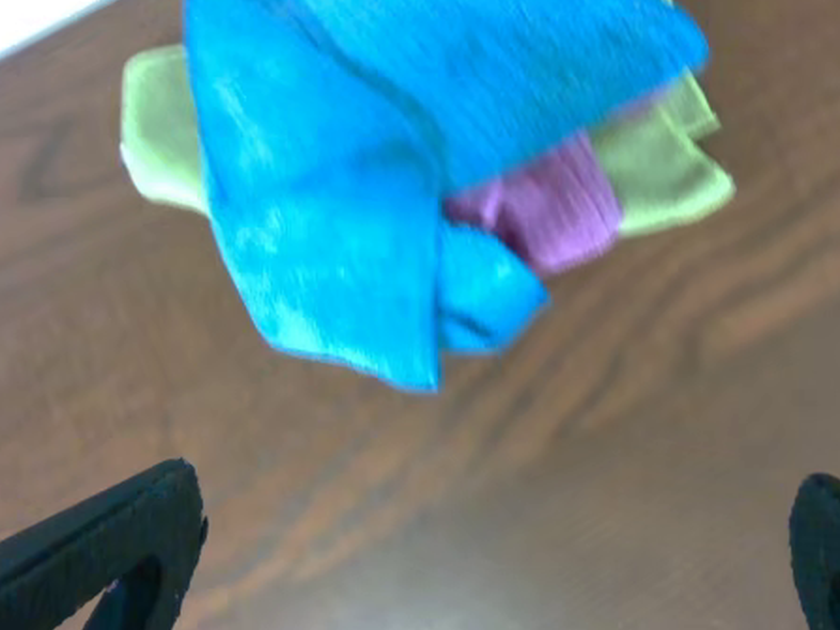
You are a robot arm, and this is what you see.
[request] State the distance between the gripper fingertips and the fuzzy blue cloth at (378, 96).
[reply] 19.9 cm
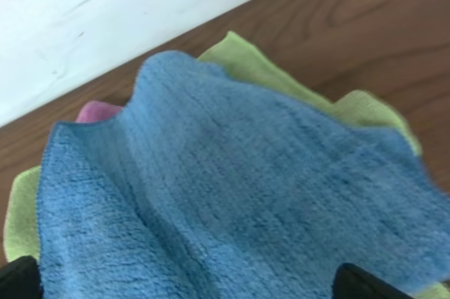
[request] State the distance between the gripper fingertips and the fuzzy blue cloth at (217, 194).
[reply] 7.3 cm
